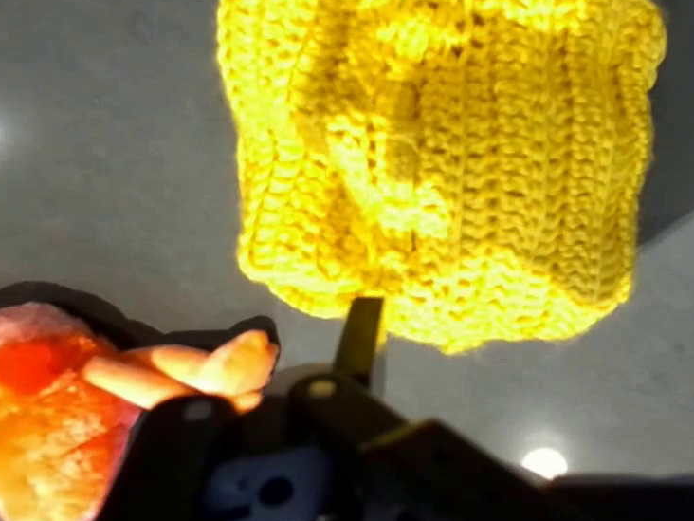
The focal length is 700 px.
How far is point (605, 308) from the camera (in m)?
0.249
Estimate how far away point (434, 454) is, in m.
0.092
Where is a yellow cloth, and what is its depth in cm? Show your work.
Position in the image: (440, 59)
Edge pixels: (229, 101), (647, 163)
Size in pixels = sqrt((647 - 229)^2 + (163 - 101)^2) = 423 px
True size: about 15.6 cm
Distance = focal length * true size / size in pixels = 700 * 15.6 / 423 = 25.8 cm
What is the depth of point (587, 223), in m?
0.242
